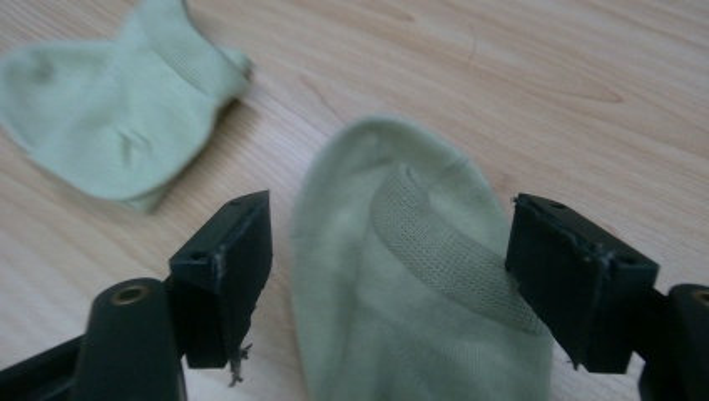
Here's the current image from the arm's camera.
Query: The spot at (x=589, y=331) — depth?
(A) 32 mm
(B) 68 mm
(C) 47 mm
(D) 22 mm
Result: (B)
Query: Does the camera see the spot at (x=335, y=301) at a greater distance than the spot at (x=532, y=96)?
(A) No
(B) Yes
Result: (A)
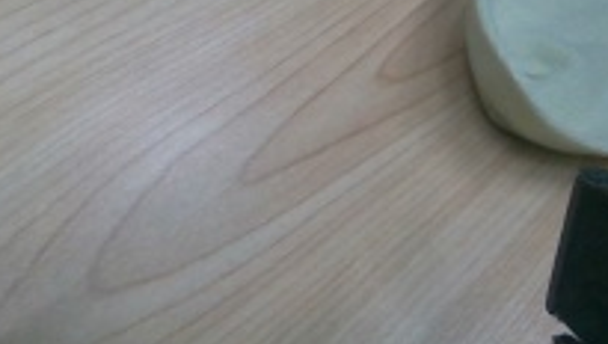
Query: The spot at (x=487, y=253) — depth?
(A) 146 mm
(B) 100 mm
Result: (A)
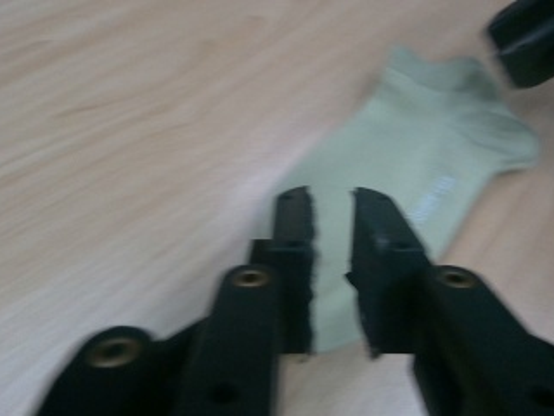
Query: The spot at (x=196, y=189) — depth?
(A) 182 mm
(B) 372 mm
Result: (A)
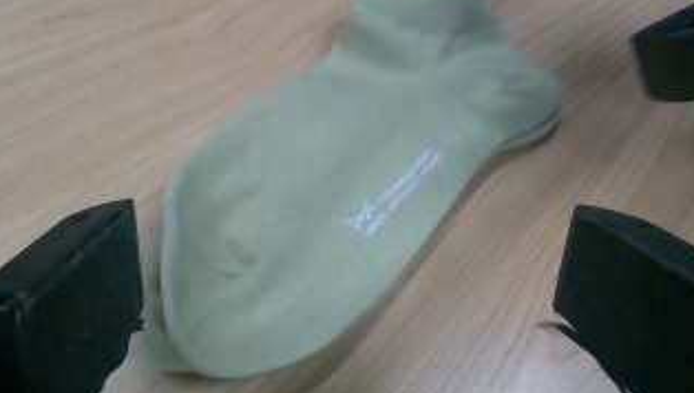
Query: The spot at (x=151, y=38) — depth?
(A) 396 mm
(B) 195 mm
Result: (B)
